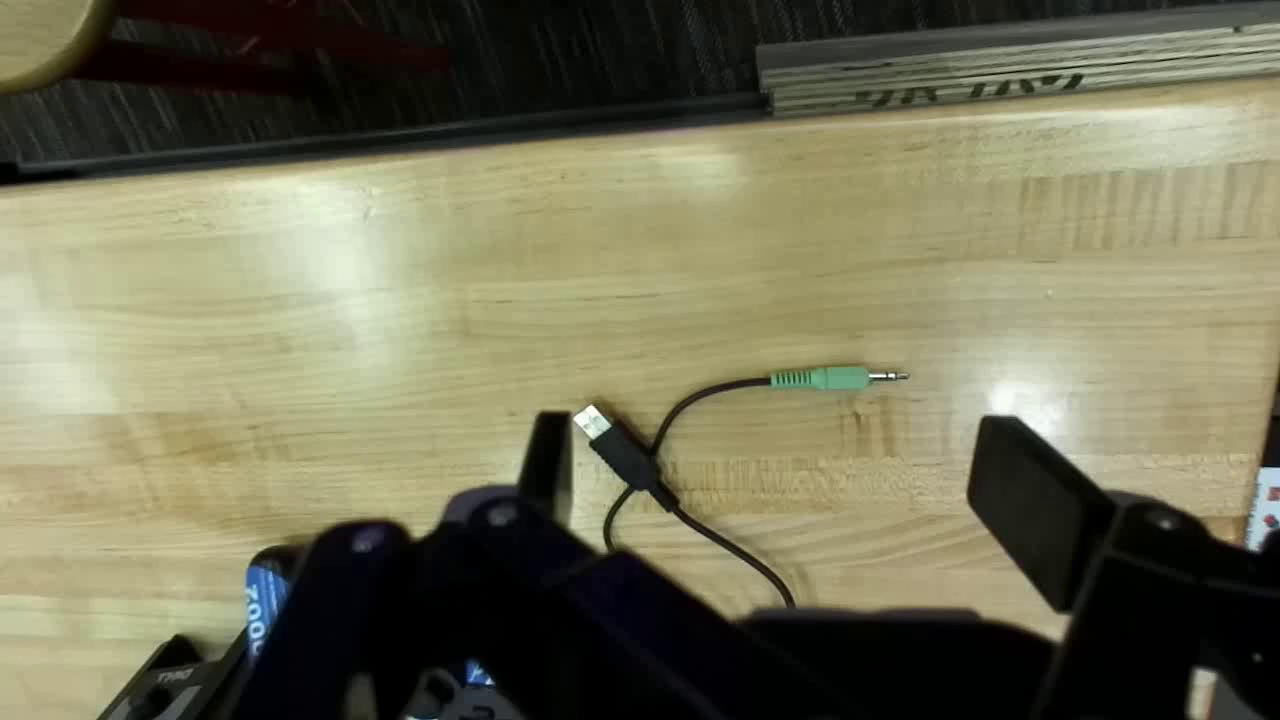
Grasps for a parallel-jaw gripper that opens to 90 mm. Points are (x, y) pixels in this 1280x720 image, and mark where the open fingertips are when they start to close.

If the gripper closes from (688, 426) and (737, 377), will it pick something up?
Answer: No

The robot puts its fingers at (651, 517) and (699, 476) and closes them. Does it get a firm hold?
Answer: Yes

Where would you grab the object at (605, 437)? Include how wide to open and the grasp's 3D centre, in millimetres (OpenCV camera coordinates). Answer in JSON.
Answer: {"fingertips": [[665, 527], [707, 484]], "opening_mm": 29, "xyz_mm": [19, 62, 311]}

